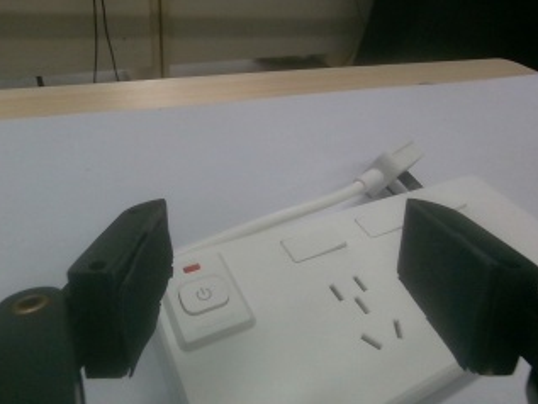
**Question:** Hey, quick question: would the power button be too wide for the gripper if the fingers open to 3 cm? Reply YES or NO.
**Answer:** NO

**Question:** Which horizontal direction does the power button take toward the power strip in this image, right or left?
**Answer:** right

